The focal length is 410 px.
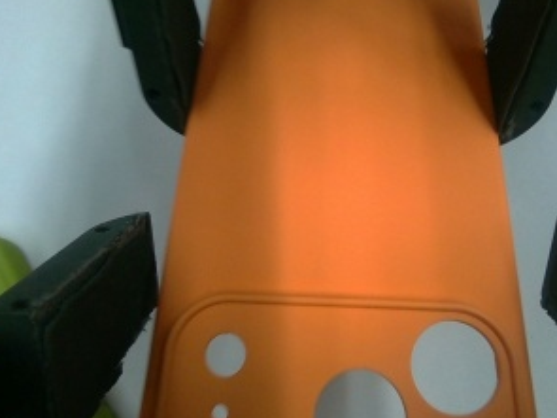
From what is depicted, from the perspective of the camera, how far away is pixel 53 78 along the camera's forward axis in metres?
0.20

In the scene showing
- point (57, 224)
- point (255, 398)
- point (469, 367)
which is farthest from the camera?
point (57, 224)

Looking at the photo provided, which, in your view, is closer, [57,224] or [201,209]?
[201,209]

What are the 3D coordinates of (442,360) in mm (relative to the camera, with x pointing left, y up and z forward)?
(-64, -59, 155)

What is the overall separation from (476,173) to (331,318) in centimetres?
4.6

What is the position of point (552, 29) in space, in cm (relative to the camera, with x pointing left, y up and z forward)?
(-5.5, 3.6, 7.7)

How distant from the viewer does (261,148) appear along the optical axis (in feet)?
0.30

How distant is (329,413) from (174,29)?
138 mm

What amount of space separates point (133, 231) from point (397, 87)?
0.07m

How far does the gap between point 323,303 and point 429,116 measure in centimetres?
5.0

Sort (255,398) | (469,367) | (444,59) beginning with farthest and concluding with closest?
(469,367) → (444,59) → (255,398)

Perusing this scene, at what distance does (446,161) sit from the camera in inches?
3.55

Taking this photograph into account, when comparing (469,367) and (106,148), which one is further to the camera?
(106,148)

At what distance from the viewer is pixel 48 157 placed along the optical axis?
0.621 feet

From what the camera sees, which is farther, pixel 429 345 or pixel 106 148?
pixel 106 148

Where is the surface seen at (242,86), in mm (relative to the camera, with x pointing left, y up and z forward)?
(8, 29, 99)

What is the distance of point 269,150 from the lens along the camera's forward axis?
0.09m

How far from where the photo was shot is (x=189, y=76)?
0.10m

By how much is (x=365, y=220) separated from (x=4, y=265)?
14.7 cm

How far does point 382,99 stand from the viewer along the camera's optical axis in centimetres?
9.6

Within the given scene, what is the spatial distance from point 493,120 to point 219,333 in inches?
3.11

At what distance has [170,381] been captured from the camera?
0.268ft

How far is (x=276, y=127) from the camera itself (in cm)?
9.5
